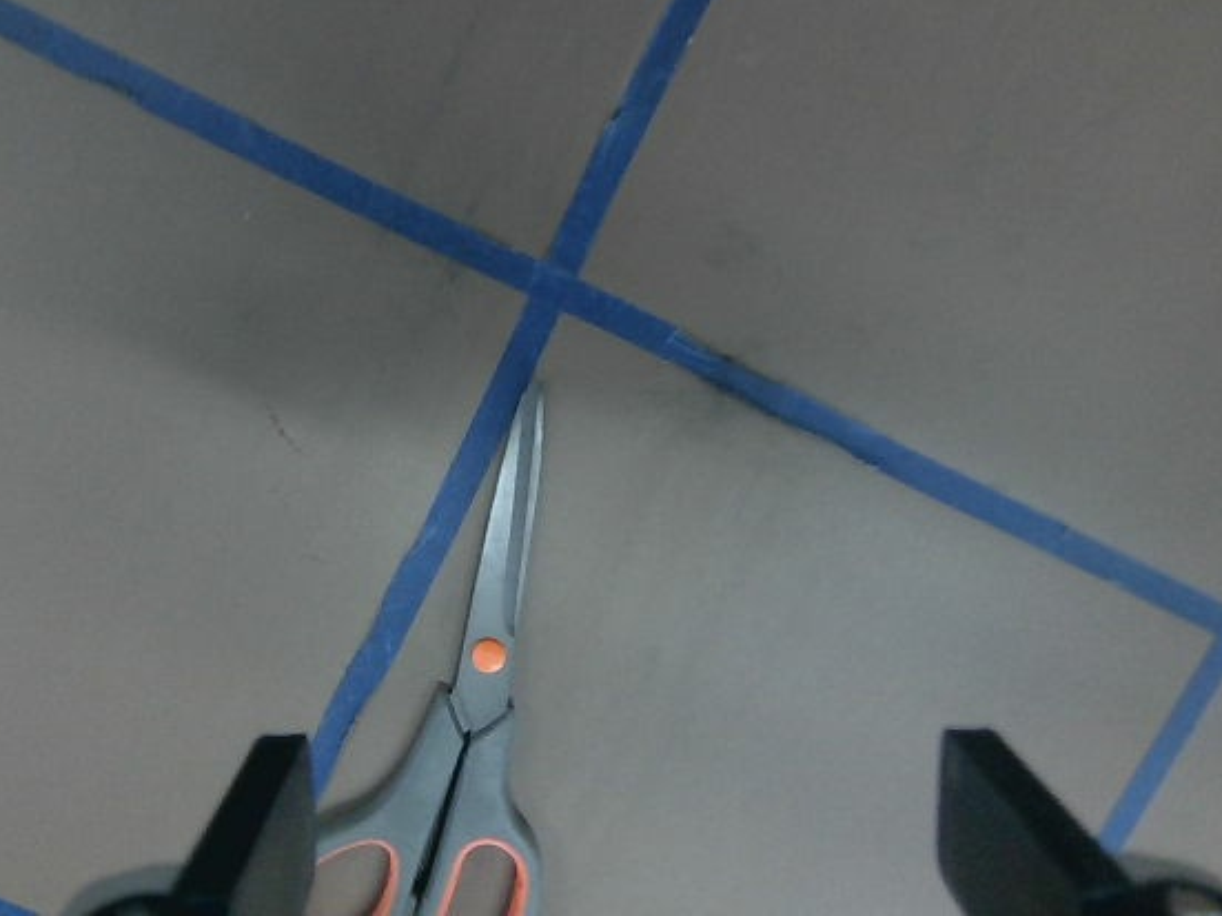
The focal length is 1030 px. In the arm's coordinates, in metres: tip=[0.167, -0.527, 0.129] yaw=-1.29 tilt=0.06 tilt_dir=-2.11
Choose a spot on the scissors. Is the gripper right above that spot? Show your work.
Scissors: at (446, 806)
Spot straight below the gripper: (561, 514)
Gap right in the picture ≈ -0.035 m
Gap up in the picture ≈ -0.088 m
Picture right, in the arm's axes = (cos(yaw), sin(yaw)) = (cos(-1.29), sin(-1.29)) = (0.277, -0.961)
Picture up, in the arm's axes = (-sin(yaw), cos(yaw)) = (0.961, 0.277)
Move = gap right × picture right + gap up × picture up = -0.035 × (0.277, -0.961) + (-0.088) × (0.961, 0.277) = (-0.094, 0.009) m
New position = tip + move = (0.167, -0.527) + (-0.094, 0.009) = (0.073, -0.518) m
Distance to move = √((-0.094)² + 0.009²) = 0.094 m
Lined up (within 0.02 m)? 0.094 ≥ 0.02, so no
